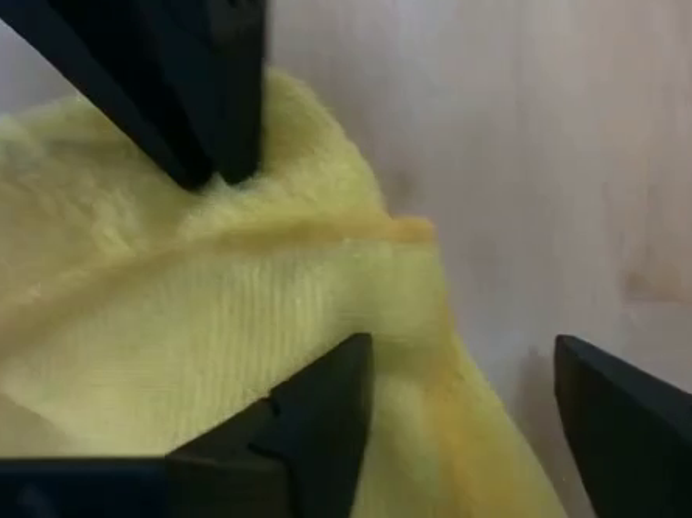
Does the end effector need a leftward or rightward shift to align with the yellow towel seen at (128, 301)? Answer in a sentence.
It's left for the yellow towel.
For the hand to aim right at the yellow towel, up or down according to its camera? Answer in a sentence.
Shift up, then it points at the yellow towel.
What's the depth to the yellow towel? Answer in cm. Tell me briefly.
Looks like 10.7 cm.
